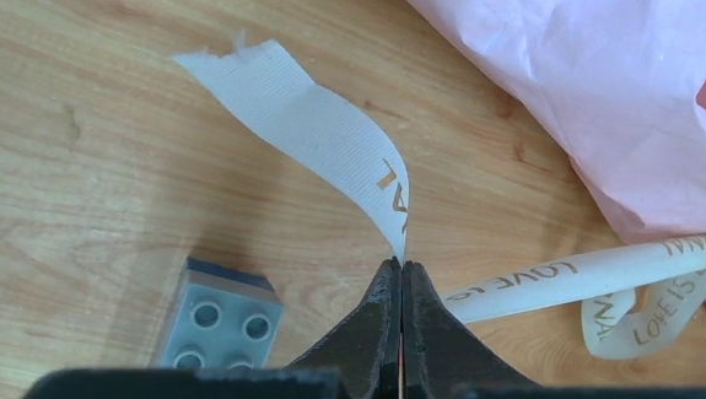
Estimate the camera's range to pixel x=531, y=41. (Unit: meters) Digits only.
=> 0.175
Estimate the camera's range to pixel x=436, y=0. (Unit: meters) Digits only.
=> 0.176
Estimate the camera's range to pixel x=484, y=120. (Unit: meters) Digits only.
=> 0.233
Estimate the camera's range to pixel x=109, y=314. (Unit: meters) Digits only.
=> 0.197
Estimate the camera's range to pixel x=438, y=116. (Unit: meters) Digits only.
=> 0.227
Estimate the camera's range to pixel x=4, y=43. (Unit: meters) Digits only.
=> 0.180
